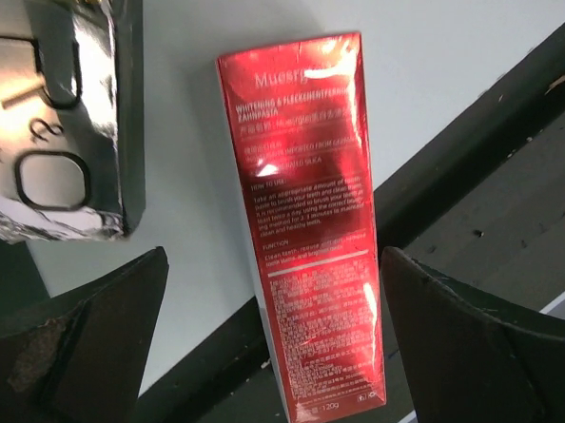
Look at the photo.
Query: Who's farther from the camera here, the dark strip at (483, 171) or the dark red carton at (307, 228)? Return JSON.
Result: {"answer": "dark strip"}
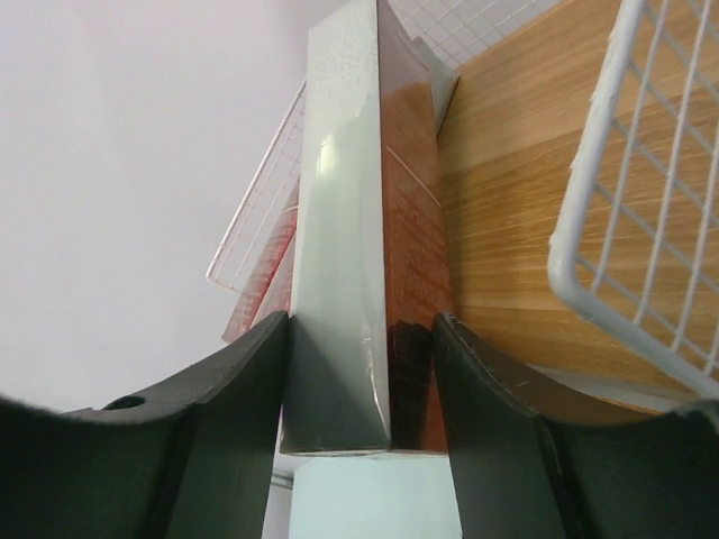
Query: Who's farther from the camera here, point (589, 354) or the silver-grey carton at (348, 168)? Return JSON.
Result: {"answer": "silver-grey carton at (348, 168)"}
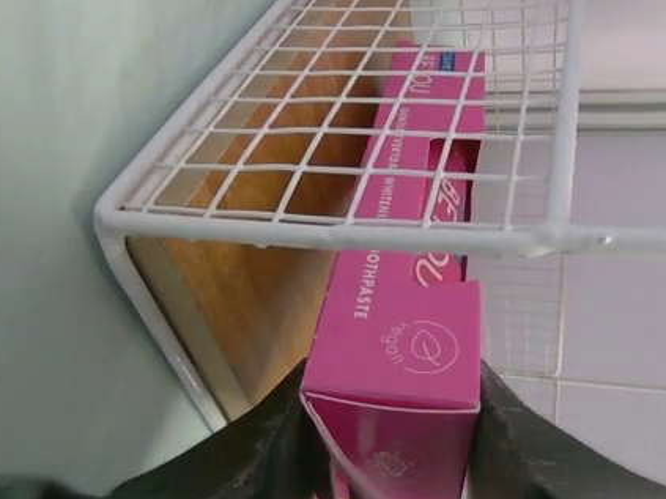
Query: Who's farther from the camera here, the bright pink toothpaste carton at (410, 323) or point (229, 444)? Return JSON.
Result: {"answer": "bright pink toothpaste carton at (410, 323)"}
